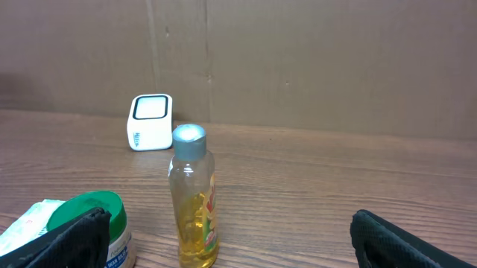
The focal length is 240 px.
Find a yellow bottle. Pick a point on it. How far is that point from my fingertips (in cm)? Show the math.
Where the fingertips would meet: at (235, 221), depth: about 9.5 cm
Yellow bottle: at (191, 167), depth: about 22.5 cm
Forward = object depth - fingertip depth = 22.5 - 9.5 = 13.0 cm
Right of the fingertips: about -4.2 cm
Down from the fingertips: about -0.3 cm
Straight-line distance = sqrt(forward^2 + right^2 + down^2) = sqrt(13.0^2 + (-4.2)^2 + (-0.3)^2) = 13.7 cm
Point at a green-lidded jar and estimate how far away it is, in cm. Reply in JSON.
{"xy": [105, 199], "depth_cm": 25.3}
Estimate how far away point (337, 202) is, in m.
0.375
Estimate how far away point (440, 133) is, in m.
0.569
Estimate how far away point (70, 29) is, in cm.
61.9
